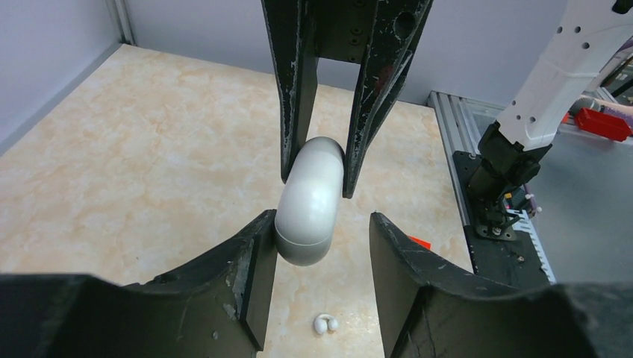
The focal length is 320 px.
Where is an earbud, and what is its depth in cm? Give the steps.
Pixel: (326, 322)
Opposite edges: (313, 326), (336, 320)
Apparent span = sqrt((336 - 313)^2 + (326 - 320)^2) = 24 px
Physical span ≈ 2.8 cm
Depth = focal length * physical span / apparent span = 320 * 2.8 / 24 = 37.3 cm
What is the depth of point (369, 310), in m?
0.410
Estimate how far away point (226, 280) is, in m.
0.074
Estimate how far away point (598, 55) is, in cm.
34.3
